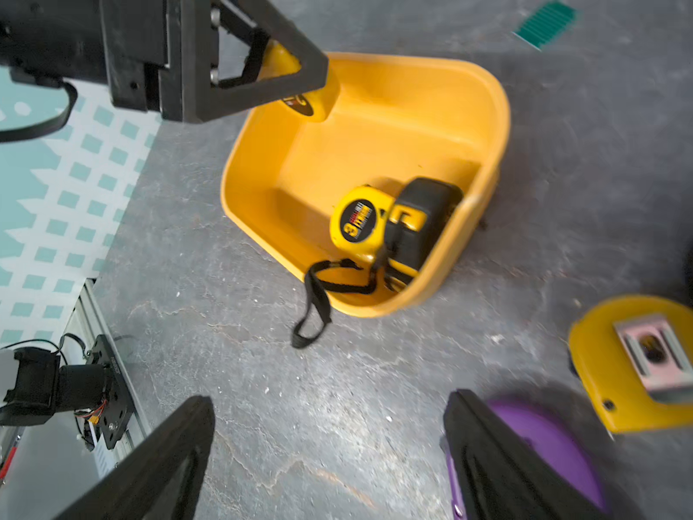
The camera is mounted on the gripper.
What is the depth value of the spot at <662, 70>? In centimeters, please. 18.5
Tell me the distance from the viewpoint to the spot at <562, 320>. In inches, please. 7.3
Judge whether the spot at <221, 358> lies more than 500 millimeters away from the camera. no
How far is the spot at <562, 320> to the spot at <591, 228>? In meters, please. 0.055
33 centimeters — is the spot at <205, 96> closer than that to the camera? yes
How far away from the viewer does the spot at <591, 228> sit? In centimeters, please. 18.7
